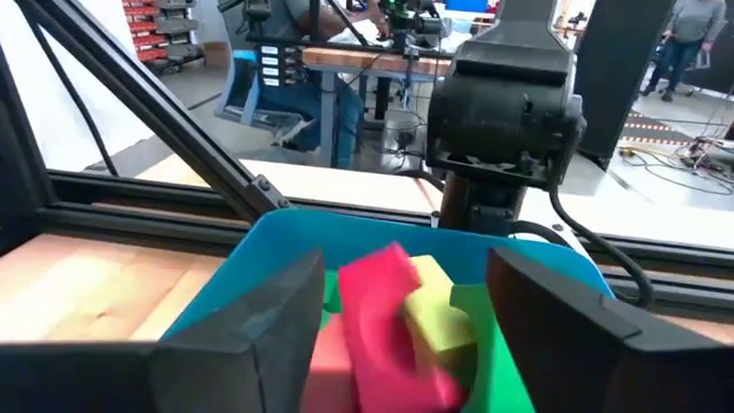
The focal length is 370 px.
Where in the image do you see a pink-red block, and how far from the camera (in centimetres)? Answer None if you can't see it.

<384, 304>, 15.2 cm

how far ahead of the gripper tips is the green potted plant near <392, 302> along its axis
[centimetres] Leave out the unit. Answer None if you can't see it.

None

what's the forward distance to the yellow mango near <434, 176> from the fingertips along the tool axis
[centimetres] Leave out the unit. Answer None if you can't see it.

None

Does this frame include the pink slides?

no

